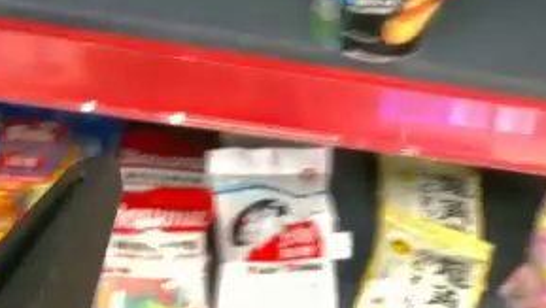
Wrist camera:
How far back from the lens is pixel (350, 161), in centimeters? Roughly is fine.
79 centimeters from the camera.

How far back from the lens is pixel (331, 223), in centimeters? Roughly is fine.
73 centimeters from the camera.

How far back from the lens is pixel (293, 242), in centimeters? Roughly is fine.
67 centimeters from the camera.

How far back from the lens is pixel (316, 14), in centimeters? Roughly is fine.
32 centimeters from the camera.

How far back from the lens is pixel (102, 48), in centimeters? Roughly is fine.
30 centimeters from the camera.

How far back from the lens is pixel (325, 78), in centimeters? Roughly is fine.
30 centimeters from the camera.

